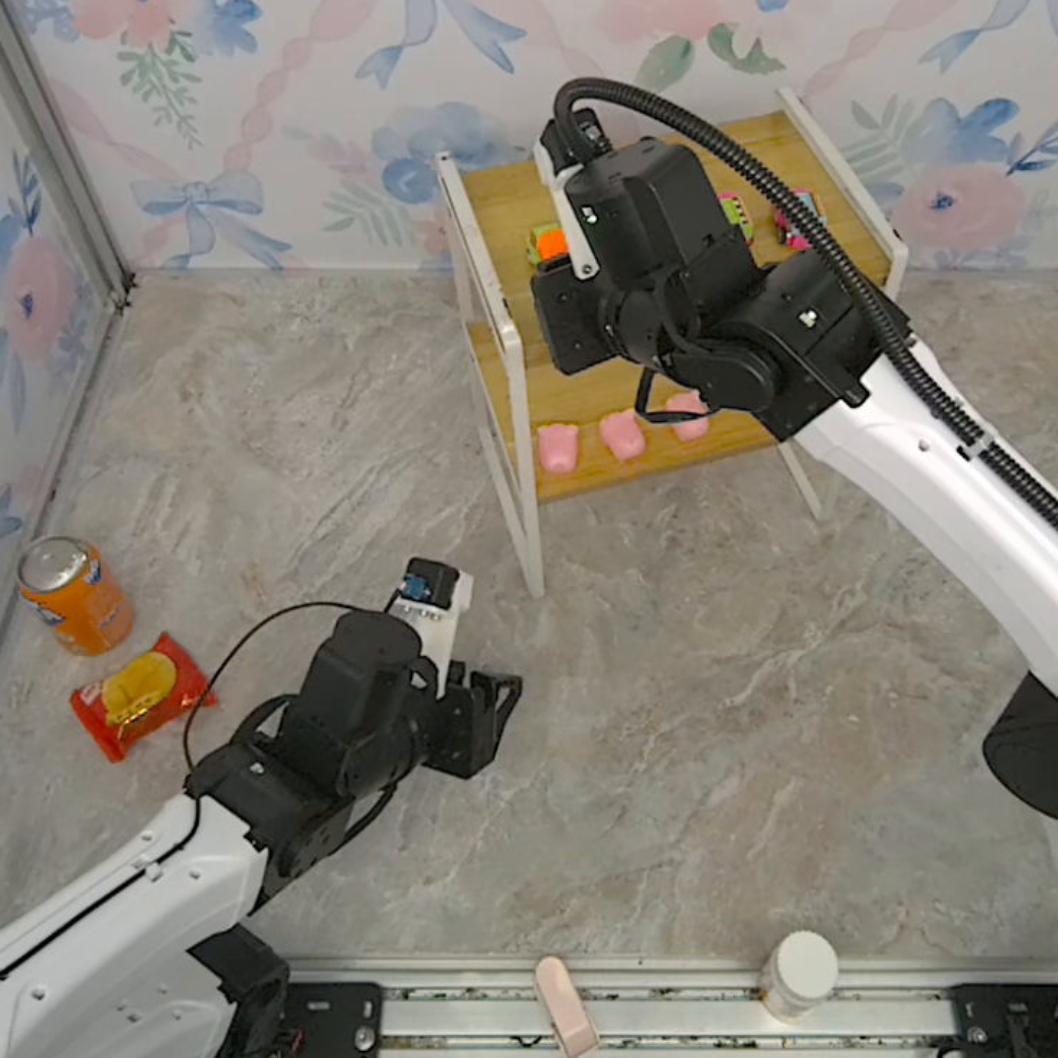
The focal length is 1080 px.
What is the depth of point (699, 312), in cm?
52.7
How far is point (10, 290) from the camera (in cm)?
106.1
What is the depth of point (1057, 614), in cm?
48.2
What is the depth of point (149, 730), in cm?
89.2
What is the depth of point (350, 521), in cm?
102.5
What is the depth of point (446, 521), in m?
1.03
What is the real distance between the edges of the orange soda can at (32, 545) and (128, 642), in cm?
12.3
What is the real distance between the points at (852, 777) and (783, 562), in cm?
20.0
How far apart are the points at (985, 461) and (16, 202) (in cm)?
96.3
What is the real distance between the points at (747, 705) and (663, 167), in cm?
56.1
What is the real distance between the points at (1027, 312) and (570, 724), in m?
0.69
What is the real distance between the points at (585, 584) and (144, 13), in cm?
67.2
